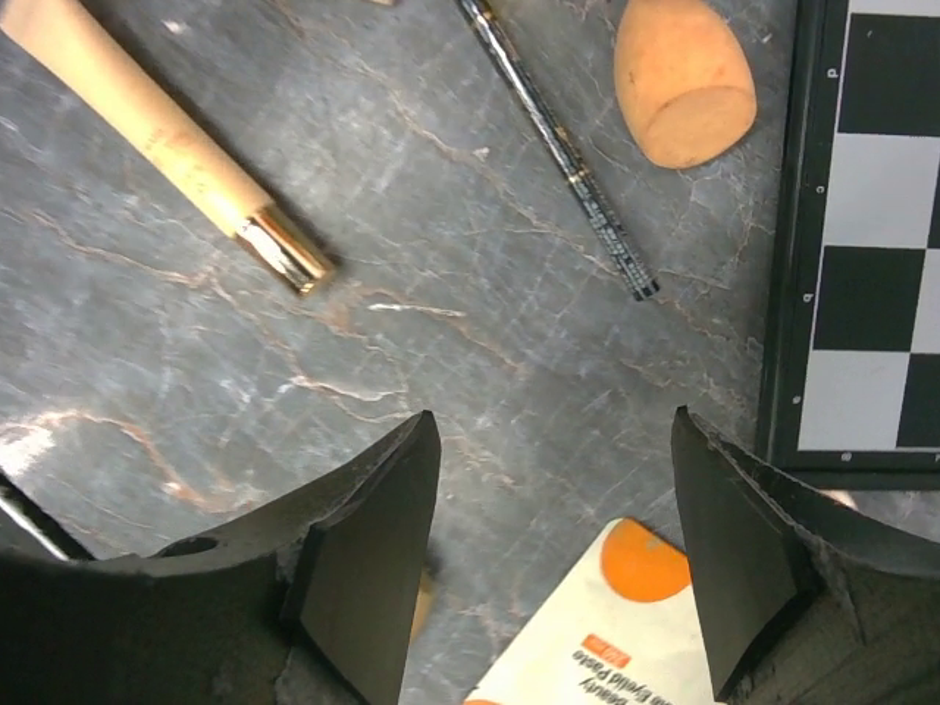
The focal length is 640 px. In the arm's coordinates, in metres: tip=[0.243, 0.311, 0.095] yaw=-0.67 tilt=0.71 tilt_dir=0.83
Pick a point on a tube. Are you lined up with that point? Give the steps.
Tube: at (94, 65)
Spot straight below the gripper: (543, 358)
Offset right in the picture ≈ -0.138 m
Offset up in the picture ≈ 0.096 m
Picture right, in the arm's axes = (cos(yaw), sin(yaw)) = (cos(-0.67), sin(-0.67)) = (0.784, -0.621)
Picture up, in the arm's axes = (-sin(yaw), cos(yaw)) = (0.621, 0.784)
Move = offset right × picture right + offset up × picture up = -0.138 × (0.784, -0.621) + 0.096 × (0.621, 0.784) = (-0.049, 0.161) m
Goal = tip + move = (0.243, 0.311) + (-0.049, 0.161) = (0.194, 0.472) m
Length of the move = √((-0.049)² + 0.161²) = 0.168 m
Lined up (within 0.02 m)? 0.168 ≥ 0.02, so no
